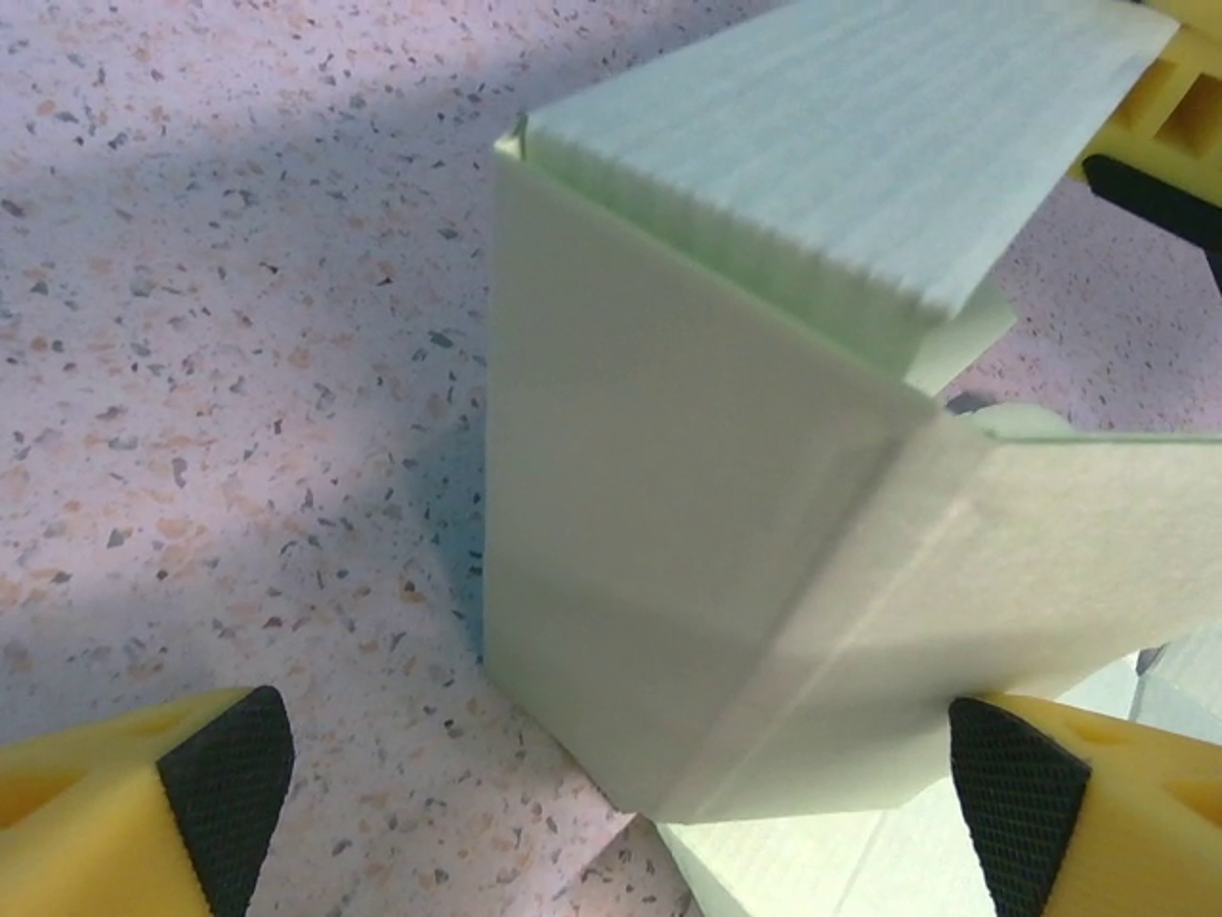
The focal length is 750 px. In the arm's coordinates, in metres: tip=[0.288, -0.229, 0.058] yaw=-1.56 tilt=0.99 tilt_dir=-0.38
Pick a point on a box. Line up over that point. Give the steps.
Box: at (669, 497)
Spot straight below the gripper: (489, 743)
Offset right in the picture ≈ -0.011 m, ignoring height (the point only appears right of the landing spot because of the viewpoint)
Offset up in the picture ≈ 0.020 m
Picture right, in the arm's axes = (cos(yaw), sin(yaw)) = (cos(-1.56), sin(-1.56)) = (0.011, -1.000)
Picture up, in the arm's axes = (-sin(yaw), cos(yaw)) = (1.000, 0.011)
Move = offset right · picture right + offset up · picture up = -0.011 · (0.011, -1.000) + 0.020 · (1.000, 0.011) = (0.020, 0.011) m
Goal = tip + move = (0.288, -0.229) + (0.020, 0.011) = (0.308, -0.218) m
Distance to move = √(0.020² + 0.011²) = 0.023 m
Lined up already (within 0.02 m)? 0.023 ≥ 0.02, so no
